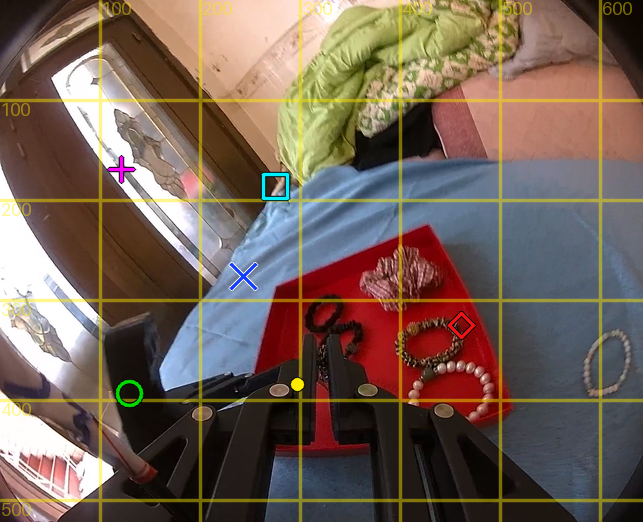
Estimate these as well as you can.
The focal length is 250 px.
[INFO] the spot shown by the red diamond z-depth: 20.2 centimeters
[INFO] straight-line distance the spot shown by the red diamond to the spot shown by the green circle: 26.3 centimeters
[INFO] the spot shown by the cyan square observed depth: 116.7 centimeters
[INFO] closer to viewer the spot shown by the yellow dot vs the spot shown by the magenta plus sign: The spot shown by the yellow dot
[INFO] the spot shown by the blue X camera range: 51.4 centimeters
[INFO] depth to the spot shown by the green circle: 9.4 centimeters
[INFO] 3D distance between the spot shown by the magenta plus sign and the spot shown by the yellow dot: 108.3 centimeters
